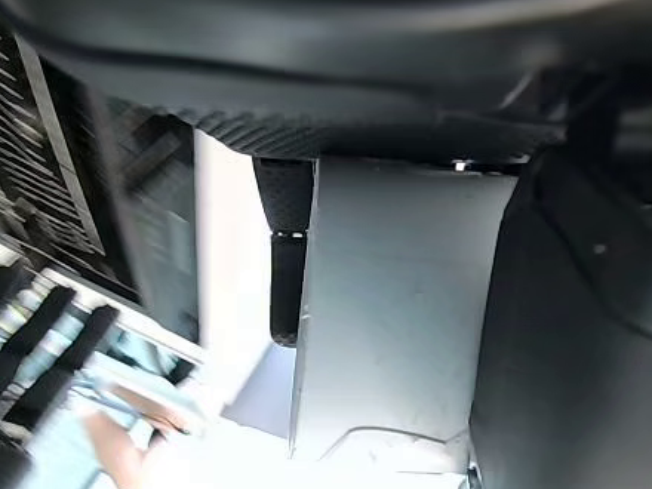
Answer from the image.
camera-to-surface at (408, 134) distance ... 0.077 m
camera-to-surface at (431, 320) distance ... 0.078 m
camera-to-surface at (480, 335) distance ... 0.075 m
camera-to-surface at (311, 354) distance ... 0.083 m
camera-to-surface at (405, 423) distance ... 0.079 m
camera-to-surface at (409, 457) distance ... 0.080 m
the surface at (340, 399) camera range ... 0.082 m
